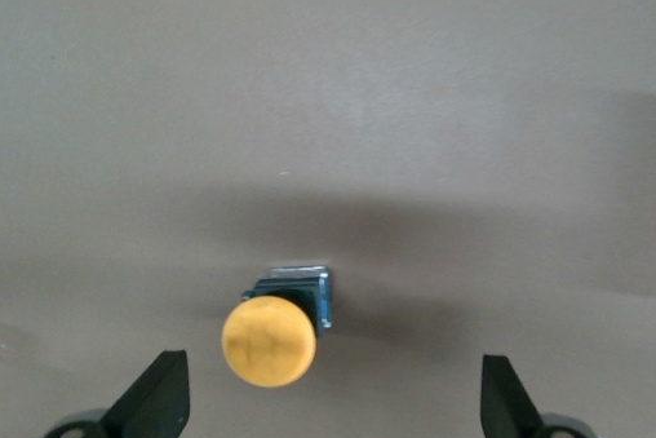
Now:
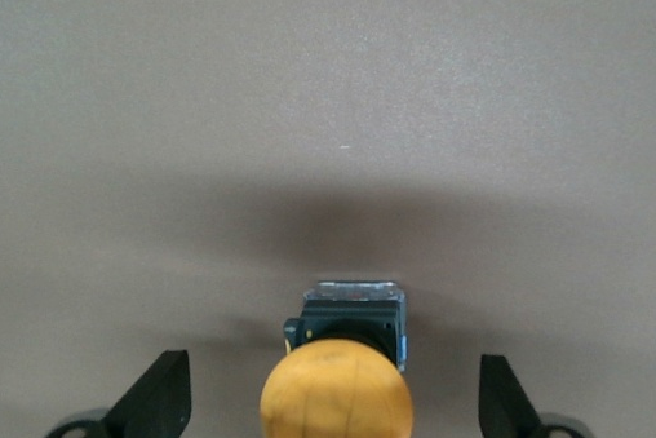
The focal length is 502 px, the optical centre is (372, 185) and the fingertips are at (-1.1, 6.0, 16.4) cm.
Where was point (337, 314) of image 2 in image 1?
[278, 286]
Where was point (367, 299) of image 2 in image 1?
[300, 276]
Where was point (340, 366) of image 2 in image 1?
[267, 311]
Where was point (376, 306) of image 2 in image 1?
[304, 281]
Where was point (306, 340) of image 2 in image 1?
[250, 299]
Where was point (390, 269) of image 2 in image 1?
[326, 257]
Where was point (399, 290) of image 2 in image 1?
[325, 270]
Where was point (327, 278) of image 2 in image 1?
[278, 266]
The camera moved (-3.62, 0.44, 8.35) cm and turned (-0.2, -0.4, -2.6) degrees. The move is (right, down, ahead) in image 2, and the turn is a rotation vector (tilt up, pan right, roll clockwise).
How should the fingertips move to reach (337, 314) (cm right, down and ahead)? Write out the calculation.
In image 1: (278, 286)
Lens distortion: small
With the camera's turn undone = (278, 286) rotated by (0.2, 0.4, 2.6) degrees = (277, 280)
Disparity in x = 277 - 337 = -60 px
Pixels from centre = 277 - 372 = -95 px
Depth = (focal length * move right - pixels from centre * move ahead) / disparity = (502 * (-3.62) - (-95) * 8.35) / (-60) = (-1817.24 - (-793.25)) / (-60) = -1023.99 / (-60) = 17.1 cm
Right of the camera = (x - centre x) * depth / focal length = (337 - 372) * 17.1 / 502 = -1.2 cm
Down from the camera = (y - centre y) * depth / focal length = (314 - 185) * 17.1 / 502 = 4.4 cm
From the fingertips = (right, down, depth) - fingertips = (-1.2, 4.4, 17.1) - (-1.1, 6.0, 16.4) = (-0.1, -1.6, 0.7) cm
Between the fingers? maybe
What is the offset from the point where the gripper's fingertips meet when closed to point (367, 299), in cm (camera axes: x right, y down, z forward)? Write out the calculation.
In image 1: (300, 276)
Lens distortion: small
With the camera's turn undone = (300, 276) rotated by (0.2, 0.4, 2.6) degrees = (300, 271)
Disparity in x = 300 - 367 = -67 px
Pixels from centre = 300 - 372 = -72 px
Depth = (focal length * move right - pixels from centre * move ahead) / disparity = (502 * (-3.62) - (-72) * 8.35) / (-67) = (-1817.24 - (-601.2)) / (-67) = -1216.04 / (-67) = 18.1 cm
Right of the camera = (x - centre x) * depth / focal length = (367 - 372) * 18.1 / 502 = -0.2 cm
Down from the camera = (y - centre y) * depth / focal length = (299 - 185) * 18.1 / 502 = 4.1 cm
From the fingertips = (right, down, depth) - fingertips = (-0.2, 4.1, 18.1) - (-1.1, 6.0, 16.4) = (0.9, -1.9, 1.7) cm
Between the fingers? no
